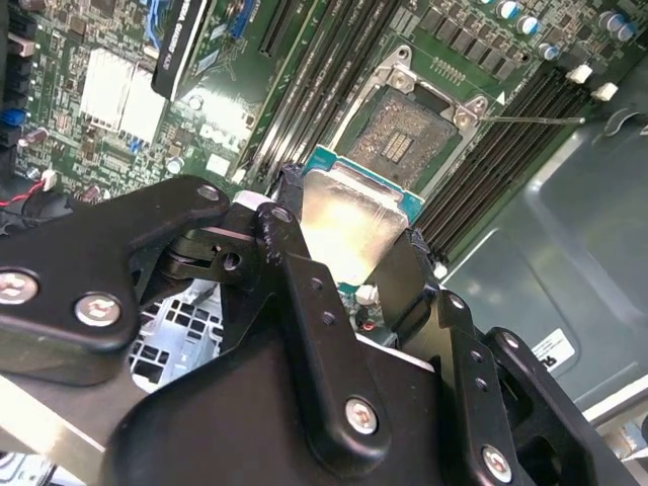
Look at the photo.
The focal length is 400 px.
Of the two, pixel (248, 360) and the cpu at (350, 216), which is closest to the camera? pixel (248, 360)
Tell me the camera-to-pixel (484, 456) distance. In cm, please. I'd estimate 6.6 centimeters.
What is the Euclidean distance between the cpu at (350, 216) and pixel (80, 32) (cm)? 19.1 centimeters
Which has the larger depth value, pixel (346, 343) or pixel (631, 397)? Pixel (631, 397) lies farther out.
